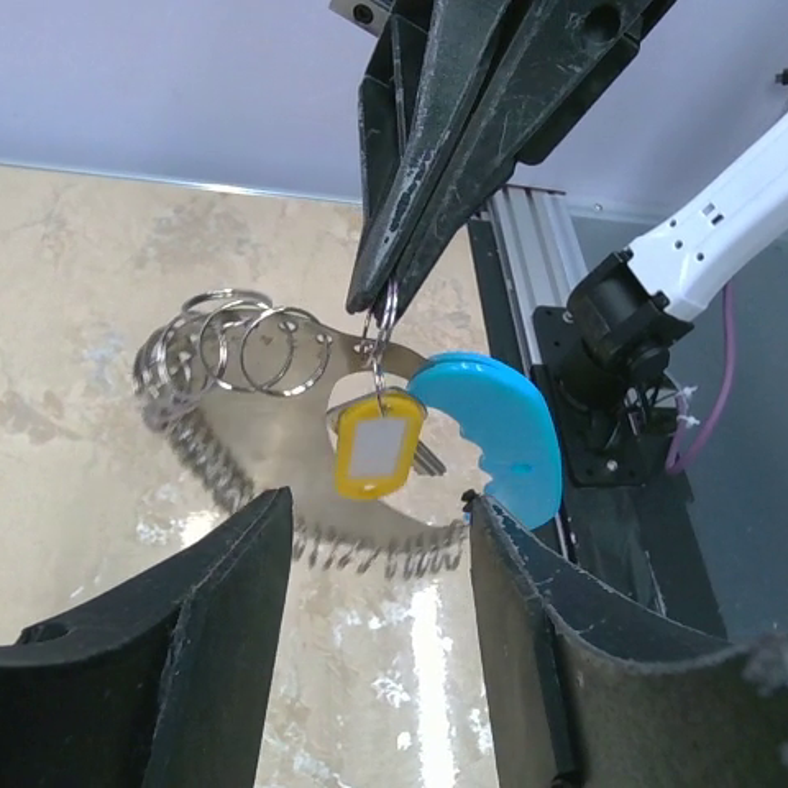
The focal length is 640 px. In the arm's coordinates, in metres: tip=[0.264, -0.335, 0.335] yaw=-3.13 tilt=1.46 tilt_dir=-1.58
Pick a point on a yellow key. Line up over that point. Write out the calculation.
Yellow key: at (376, 435)
Going straight down, the gripper lands at: (310, 727)
Offset right in the image ≈ -0.001 m
Offset up in the image ≈ 0.021 m
Image right, in the arm's axes = (cos(yaw), sin(yaw)) = (cos(-3.13), sin(-3.13)) = (-1.000, -0.012)
Image up, in the arm's axes = (-sin(yaw), cos(yaw)) = (0.012, -1.000)
Move = offset right × image right + offset up × image up = -0.001 × (-1.000, -0.012) + 0.021 × (0.012, -1.000) = (0.001, -0.021) m
Goal = tip + move = (0.264, -0.335) + (0.001, -0.021) = (0.265, -0.356) m
Length of the move = √(0.001² + (-0.021)²) = 0.021 m
Lined up already (within 0.02 m)? 0.021 ≥ 0.02, so no
